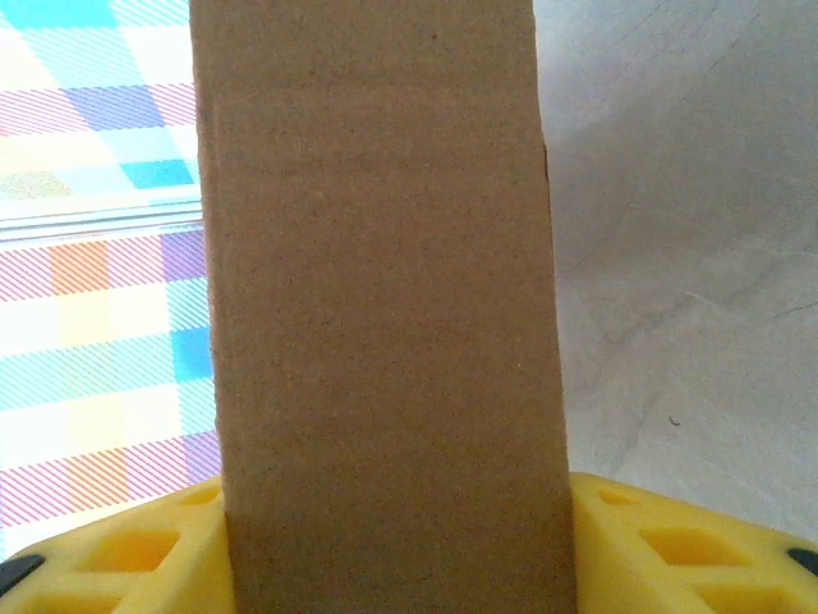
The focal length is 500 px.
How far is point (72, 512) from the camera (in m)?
0.767
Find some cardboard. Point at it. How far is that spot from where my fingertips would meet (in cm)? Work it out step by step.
Where the fingertips would meet: pixel (411, 498), depth ≈ 9.3 cm
Cardboard: pixel (376, 191), depth ≈ 7.7 cm
Forward = object depth − fingertip depth = 7.7 − 9.3 = -1.6 cm
Right of the fingertips ≈ -0.6 cm
Down from the fingertips ≈ -5.3 cm
Total distance = √(forward² + right² + down²) = √((-1.6)² + (-0.6)² + (-5.3)²) = 5.6 cm
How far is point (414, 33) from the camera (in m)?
0.077
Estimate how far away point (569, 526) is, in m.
0.081
